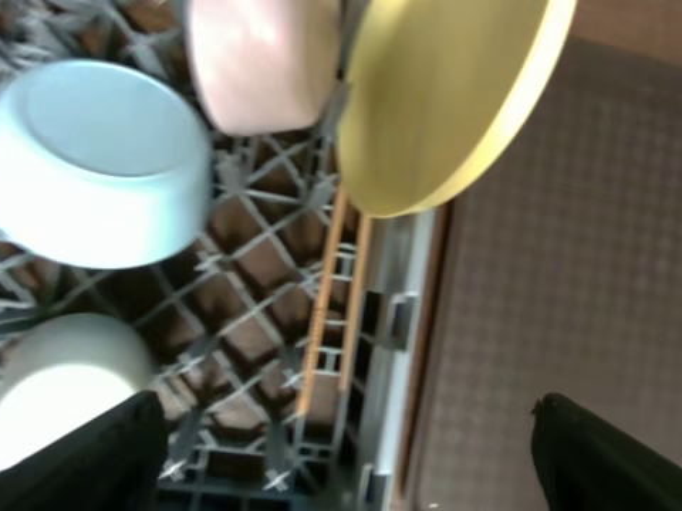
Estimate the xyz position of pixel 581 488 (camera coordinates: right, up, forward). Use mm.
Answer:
(42, -41, 79)

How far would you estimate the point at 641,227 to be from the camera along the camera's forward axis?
379mm

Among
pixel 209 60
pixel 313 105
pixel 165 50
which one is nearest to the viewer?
pixel 209 60

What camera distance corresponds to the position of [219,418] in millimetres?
319

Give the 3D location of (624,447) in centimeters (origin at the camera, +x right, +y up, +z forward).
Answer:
(4.4, -3.0, 7.0)

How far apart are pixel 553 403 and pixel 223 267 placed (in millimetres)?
258

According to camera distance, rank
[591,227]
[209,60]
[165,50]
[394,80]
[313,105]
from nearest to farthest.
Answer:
[209,60], [313,105], [394,80], [165,50], [591,227]

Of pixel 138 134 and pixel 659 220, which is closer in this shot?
pixel 138 134

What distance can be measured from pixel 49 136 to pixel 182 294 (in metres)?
0.134

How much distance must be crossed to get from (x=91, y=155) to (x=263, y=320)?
150mm

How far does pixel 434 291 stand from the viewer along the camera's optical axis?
35.2 cm

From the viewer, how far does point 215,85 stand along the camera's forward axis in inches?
8.82

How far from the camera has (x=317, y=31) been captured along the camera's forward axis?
0.768ft

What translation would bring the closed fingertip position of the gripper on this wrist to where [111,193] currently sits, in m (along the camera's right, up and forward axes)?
(-0.103, 0.062, 0.113)

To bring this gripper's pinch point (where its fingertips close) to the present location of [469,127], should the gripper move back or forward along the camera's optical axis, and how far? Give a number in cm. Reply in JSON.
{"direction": "forward", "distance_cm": 10.6}

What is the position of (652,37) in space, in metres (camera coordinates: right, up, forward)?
(0.267, 0.187, 0.389)

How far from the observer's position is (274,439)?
0.295m

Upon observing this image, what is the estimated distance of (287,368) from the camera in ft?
1.048

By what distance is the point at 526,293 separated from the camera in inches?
14.23

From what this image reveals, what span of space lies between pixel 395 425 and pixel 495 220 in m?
0.188

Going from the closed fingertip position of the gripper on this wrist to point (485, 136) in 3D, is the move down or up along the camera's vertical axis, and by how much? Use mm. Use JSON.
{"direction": "up", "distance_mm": 81}

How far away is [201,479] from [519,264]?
28.0 cm

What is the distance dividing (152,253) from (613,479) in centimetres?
22.5

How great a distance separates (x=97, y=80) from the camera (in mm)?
236

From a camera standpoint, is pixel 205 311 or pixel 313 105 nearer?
pixel 313 105

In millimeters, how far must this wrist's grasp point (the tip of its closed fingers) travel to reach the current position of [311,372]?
228

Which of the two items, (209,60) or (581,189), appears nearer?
(209,60)
